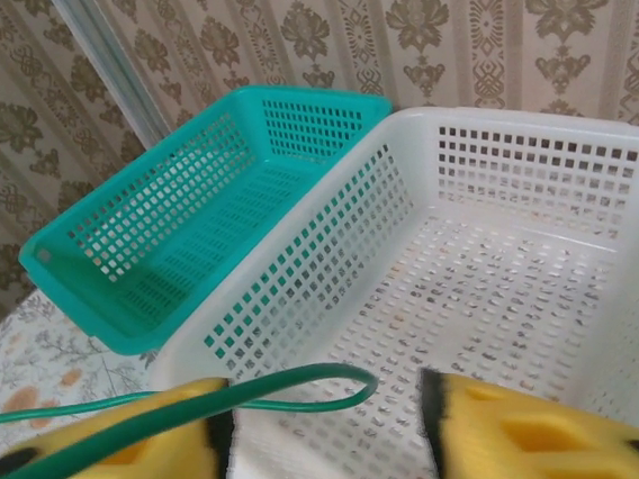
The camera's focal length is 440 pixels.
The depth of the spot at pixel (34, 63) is 61.6 centimetres.
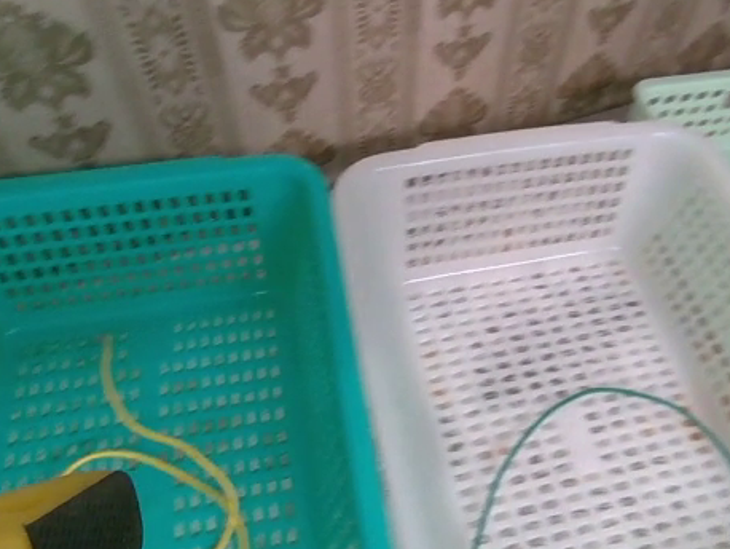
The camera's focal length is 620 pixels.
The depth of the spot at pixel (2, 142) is 40.4 centimetres.
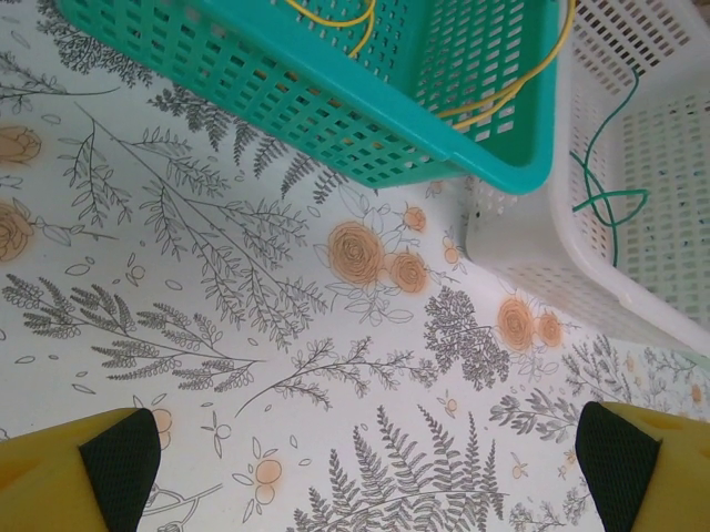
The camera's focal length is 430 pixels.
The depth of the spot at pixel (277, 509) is 20.7 centimetres.
